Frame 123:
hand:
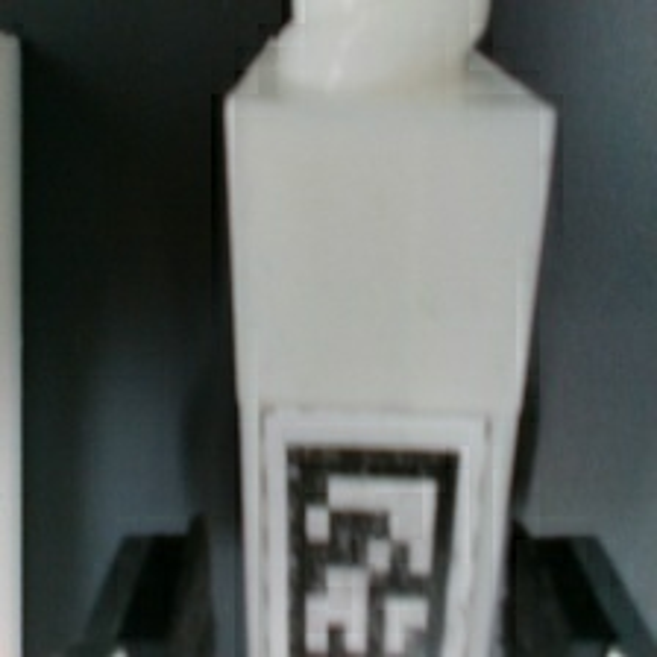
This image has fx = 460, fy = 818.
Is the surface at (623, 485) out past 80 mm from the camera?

yes

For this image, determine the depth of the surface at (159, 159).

96 mm

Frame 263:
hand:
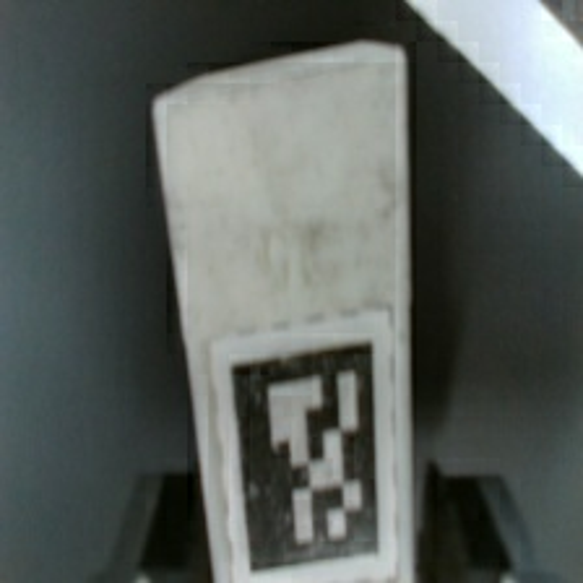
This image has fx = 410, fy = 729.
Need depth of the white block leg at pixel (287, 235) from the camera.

59 mm

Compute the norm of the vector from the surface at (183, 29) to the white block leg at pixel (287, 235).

37 mm

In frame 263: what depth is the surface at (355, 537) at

68 mm

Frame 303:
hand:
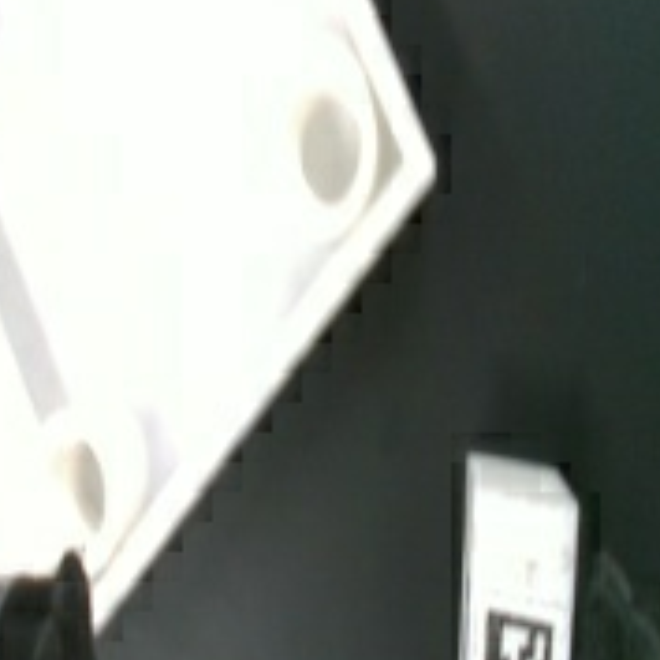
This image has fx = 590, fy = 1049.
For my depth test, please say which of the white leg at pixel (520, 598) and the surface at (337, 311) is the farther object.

the surface at (337, 311)

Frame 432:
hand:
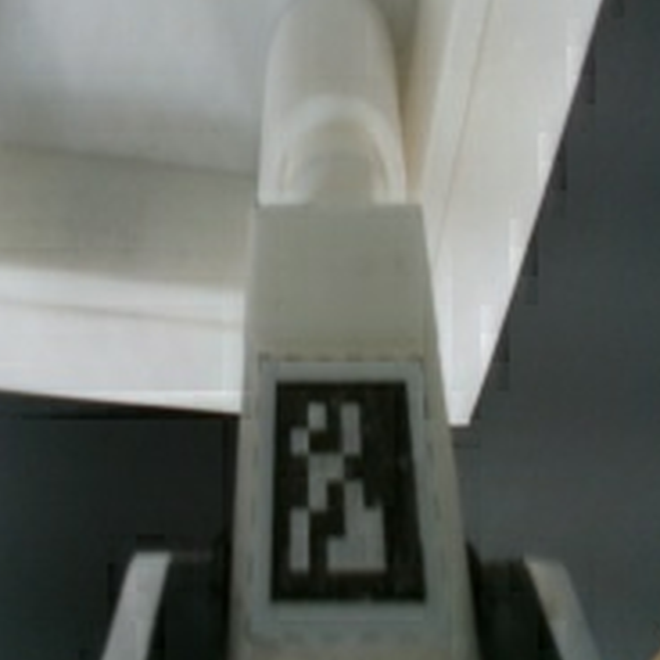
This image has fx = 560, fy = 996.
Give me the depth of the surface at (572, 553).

258 mm

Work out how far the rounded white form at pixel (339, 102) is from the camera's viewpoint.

119 mm

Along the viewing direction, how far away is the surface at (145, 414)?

206 mm

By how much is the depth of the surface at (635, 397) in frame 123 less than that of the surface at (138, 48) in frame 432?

33 mm

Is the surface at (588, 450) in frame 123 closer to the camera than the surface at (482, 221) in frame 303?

yes

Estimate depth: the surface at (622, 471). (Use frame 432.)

232 mm

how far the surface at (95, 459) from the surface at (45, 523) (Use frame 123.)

18 mm

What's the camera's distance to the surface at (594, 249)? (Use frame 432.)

178 mm

